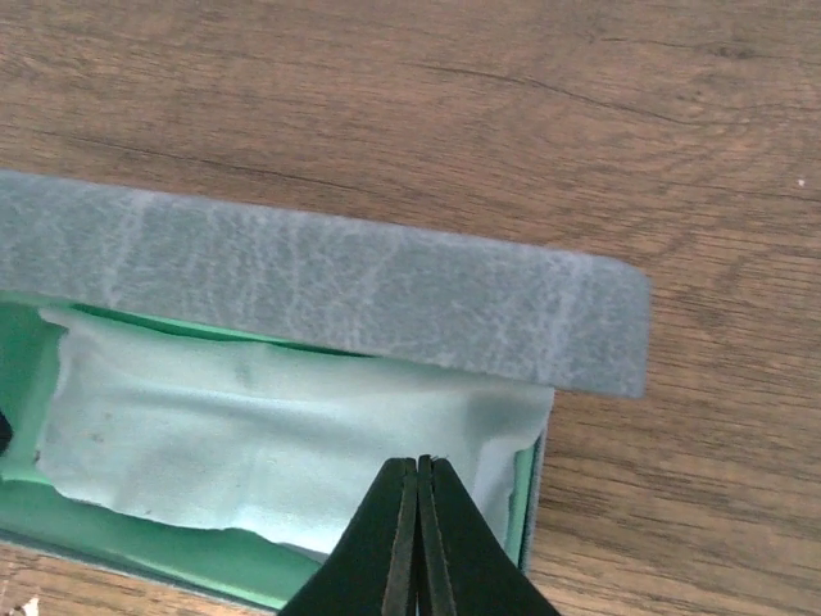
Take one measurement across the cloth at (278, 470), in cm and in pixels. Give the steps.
Physical size ~ 5.1 cm
Endpoints: (268, 539), (297, 351)
Apparent size = sqrt((297 - 268)**2 + (539 - 351)**2) = 190 px
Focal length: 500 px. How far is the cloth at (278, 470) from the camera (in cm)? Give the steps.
Distance from the camera = focal length * physical size / apparent size = 500 * 5.1 / 190 = 13.4 cm
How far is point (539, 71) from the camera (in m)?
0.15
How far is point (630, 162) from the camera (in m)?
0.15
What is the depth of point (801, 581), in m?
0.12
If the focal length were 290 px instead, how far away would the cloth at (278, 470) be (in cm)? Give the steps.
Distance from the camera = focal length * physical size / apparent size = 290 * 5.1 / 190 = 7.8 cm
